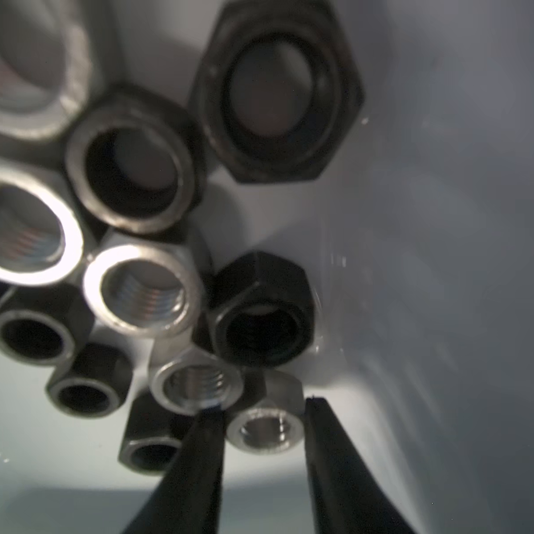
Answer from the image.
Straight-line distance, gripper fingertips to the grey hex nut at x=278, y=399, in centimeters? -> 1.7
